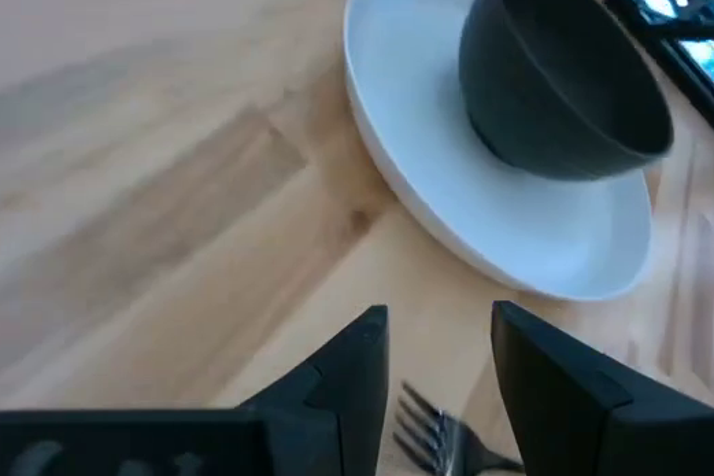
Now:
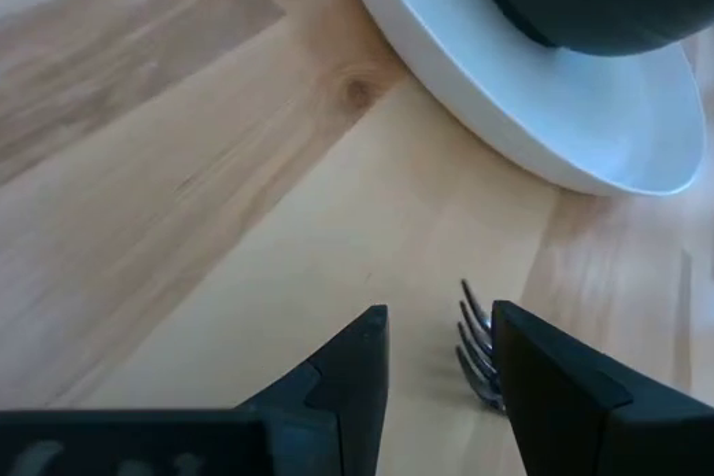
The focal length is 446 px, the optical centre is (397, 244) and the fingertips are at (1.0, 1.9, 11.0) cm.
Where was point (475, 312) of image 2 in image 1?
[424, 408]
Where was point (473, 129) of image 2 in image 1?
[448, 247]
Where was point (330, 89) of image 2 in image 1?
[338, 219]
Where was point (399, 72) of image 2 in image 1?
[391, 200]
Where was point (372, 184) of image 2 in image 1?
[365, 294]
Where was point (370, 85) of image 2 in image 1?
[368, 213]
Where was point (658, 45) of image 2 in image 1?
[594, 179]
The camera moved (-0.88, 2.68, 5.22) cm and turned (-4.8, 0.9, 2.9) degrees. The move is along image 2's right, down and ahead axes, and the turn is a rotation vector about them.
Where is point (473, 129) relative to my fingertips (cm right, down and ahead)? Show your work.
Same point in image 1: (448, 247)
Lens distortion: small
With the camera's turn undone = (448, 247) rotated by (4.8, -0.9, -2.9) degrees = (440, 207)
Parallax in y = 207 - 129 = 78 px
Pixels from centre = 207 - 244 = -37 px
Depth = (focal length × move down - pixels from centre × move ahead) / parallax = (446 × 2.68 - (-37) × 5.22) / 78 = (1195.28 - (-193.14)) / 78 = 1388.42 / 78 = 17.8 cm
Right of the camera = (x - centre x) × depth / focal length = (473 - 397) × 17.8 / 446 = 3.0 cm
Down from the camera = (y - centre y) × depth / focal length = (129 - 244) × 17.8 / 446 = -4.6 cm
From the fingertips = (right, down, depth) - fingertips = (3.0, -4.6, 17.8) - (1.0, 1.9, 11.0) = (2.0, -6.5, 6.8) cm
Is that point where the fingertips would close? no
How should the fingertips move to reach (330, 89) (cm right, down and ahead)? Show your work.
Same point in image 1: (338, 219)
Lens distortion: small
With the camera's turn undone = (338, 219) rotated by (4.8, -0.9, -2.9) degrees = (328, 184)
Parallax in y = 184 - 89 = 95 px
Pixels from centre = 184 - 244 = -60 px
Depth = (focal length × move down - pixels from centre × move ahead) / parallax = (446 × 2.68 - (-60) × 5.22) / 95 = (1195.28 - (-313.2)) / 95 = 1508.48 / 95 = 15.9 cm
Right of the camera = (x - centre x) × depth / focal length = (330 - 397) × 15.9 / 446 = -2.4 cm
Down from the camera = (y - centre y) × depth / focal length = (89 - 244) × 15.9 / 446 = -5.5 cm
From the fingertips = (right, down, depth) - fingertips = (-2.4, -5.5, 15.9) - (1.0, 1.9, 11.0) = (-3.4, -7.4, 4.9) cm
Is that point where the fingertips would close? no
